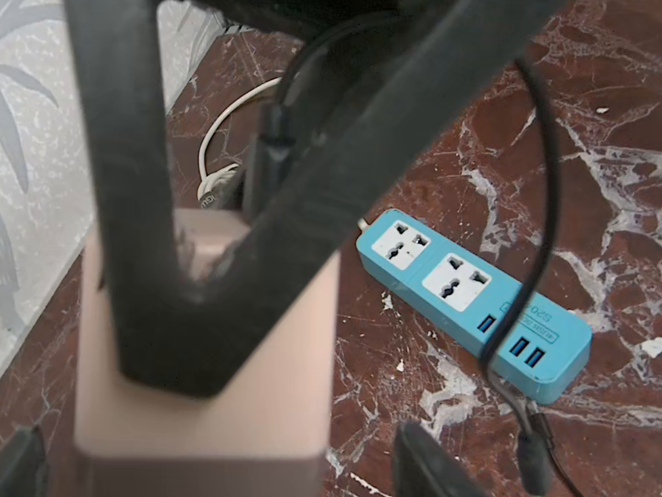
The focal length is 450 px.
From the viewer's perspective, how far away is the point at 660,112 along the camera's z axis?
17.30 inches

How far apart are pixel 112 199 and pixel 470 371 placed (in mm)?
346

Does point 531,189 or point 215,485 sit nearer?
point 215,485

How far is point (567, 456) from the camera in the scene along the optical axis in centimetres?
33.0

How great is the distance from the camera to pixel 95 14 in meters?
0.04

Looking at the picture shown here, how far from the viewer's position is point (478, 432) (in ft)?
1.13

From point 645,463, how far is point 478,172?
22.2 centimetres

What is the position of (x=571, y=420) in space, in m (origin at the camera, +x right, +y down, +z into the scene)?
(0.139, 0.095, 0.339)

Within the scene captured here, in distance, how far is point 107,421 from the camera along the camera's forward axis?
0.220 ft

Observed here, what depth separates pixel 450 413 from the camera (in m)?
0.35

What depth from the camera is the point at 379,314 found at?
40.4 centimetres

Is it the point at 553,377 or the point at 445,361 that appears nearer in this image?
the point at 553,377

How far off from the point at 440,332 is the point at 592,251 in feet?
0.40

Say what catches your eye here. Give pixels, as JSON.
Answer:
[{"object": "thin black cord", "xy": [553, 207]}]

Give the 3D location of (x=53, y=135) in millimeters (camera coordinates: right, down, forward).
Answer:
(-366, -138, 530)

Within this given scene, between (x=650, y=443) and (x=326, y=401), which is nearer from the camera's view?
(x=326, y=401)

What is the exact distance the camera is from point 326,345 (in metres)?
0.07

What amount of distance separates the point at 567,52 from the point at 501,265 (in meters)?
0.24
